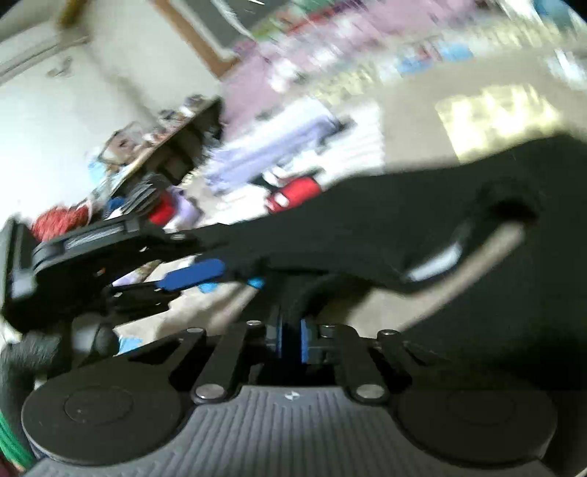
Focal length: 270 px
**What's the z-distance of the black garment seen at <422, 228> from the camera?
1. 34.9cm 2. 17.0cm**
2. 17.0cm

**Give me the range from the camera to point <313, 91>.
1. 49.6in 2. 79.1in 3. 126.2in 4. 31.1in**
4. 31.1in

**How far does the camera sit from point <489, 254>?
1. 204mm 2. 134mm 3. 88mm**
2. 134mm

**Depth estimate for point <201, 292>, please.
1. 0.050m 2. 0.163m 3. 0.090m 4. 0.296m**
4. 0.296m

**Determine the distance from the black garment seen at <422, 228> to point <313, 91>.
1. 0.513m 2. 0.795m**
2. 0.795m

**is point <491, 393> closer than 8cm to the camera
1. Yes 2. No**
1. Yes

